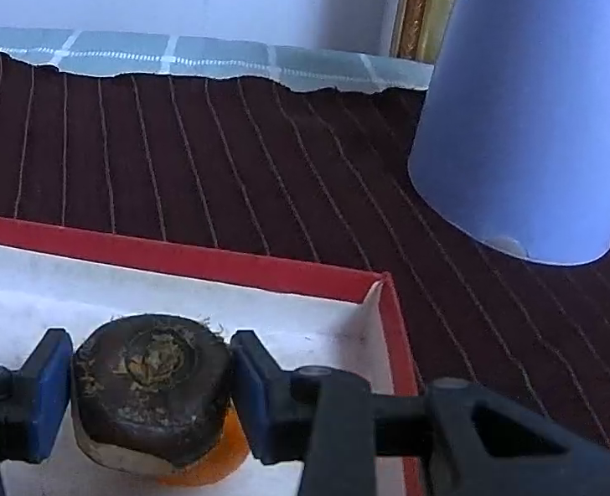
In camera coordinates, the spot at pixel x=390, y=145 has a depth of 42.6 cm.
The range from the camera to the spot at pixel x=404, y=281 is 30.5 cm.
The range from the camera to the spot at pixel x=586, y=197 is 32.6 cm.
Measured from the camera, the spot at pixel x=350, y=286 is 24.9 cm away.
Measured from the camera, the spot at pixel x=95, y=189 is 31.9 cm away.
The camera is separated from the spot at pixel x=457, y=132 by 34.5 cm.
In the real scene, the spot at pixel x=350, y=286 and the spot at pixel x=95, y=189 are separated by 15.5 cm, point to point.
